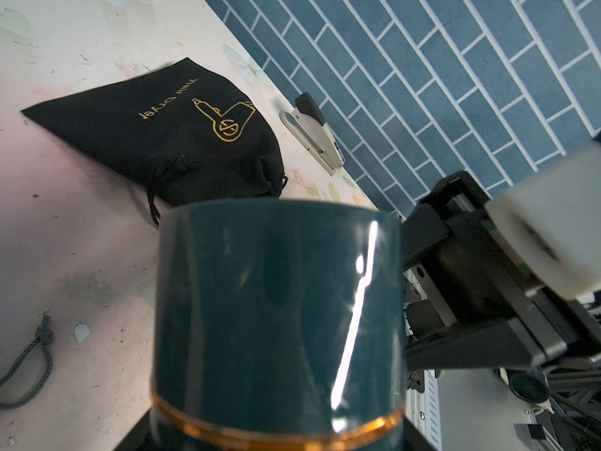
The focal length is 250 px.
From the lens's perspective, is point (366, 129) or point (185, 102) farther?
point (366, 129)

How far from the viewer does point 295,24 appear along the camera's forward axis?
1.840 feet

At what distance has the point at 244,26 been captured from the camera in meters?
0.58

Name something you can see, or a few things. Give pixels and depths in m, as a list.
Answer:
- black pouch (173,133): 0.223 m

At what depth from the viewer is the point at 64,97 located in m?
0.22

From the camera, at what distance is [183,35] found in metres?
0.41

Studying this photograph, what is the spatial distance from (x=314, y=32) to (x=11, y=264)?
2.017 feet

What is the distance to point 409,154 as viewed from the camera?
2.059 ft

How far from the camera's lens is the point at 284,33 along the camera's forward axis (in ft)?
1.88

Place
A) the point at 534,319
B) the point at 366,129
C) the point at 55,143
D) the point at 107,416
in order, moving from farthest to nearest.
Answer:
the point at 366,129 → the point at 55,143 → the point at 107,416 → the point at 534,319

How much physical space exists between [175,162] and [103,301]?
118 millimetres

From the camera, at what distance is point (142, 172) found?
0.660ft

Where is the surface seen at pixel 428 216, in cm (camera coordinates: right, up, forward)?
(6.7, 0.4, 14.4)

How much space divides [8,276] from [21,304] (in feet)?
0.07

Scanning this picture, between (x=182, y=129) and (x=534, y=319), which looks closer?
(x=534, y=319)

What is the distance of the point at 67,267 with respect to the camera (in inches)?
6.62

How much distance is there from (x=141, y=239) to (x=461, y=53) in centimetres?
60.7

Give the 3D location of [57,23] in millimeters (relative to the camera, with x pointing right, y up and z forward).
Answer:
(-261, 203, 255)
